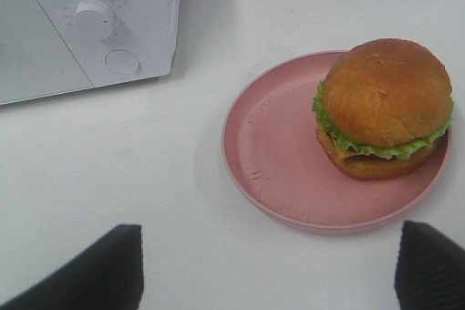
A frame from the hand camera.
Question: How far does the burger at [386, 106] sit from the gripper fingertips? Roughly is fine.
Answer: Roughly 10 in

